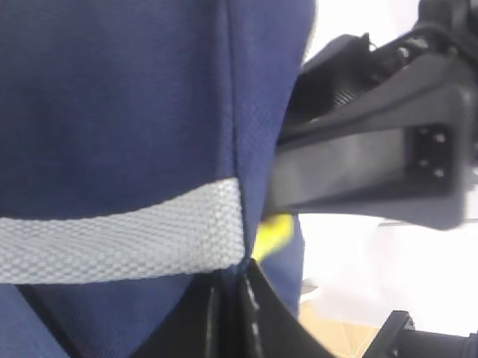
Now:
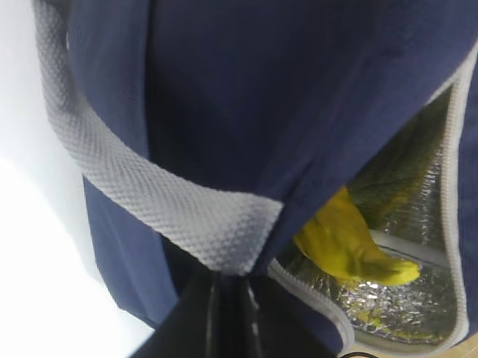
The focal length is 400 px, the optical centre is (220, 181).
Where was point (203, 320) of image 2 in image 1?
on the gripper
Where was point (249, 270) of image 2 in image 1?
on the gripper
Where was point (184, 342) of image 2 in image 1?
on the gripper
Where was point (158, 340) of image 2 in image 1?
on the gripper
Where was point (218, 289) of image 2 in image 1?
on the gripper
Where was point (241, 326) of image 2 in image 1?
on the gripper
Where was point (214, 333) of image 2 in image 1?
on the gripper
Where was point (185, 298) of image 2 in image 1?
on the gripper
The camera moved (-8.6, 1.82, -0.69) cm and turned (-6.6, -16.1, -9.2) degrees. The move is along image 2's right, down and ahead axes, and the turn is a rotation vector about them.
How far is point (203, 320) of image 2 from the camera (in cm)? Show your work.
In image 1: it moves with the camera, so can't triangulate
Estimated depth ≈ 8.2 cm
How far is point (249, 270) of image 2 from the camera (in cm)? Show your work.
In image 1: it moves with the camera, so can't triangulate
Estimated depth ≈ 10.3 cm
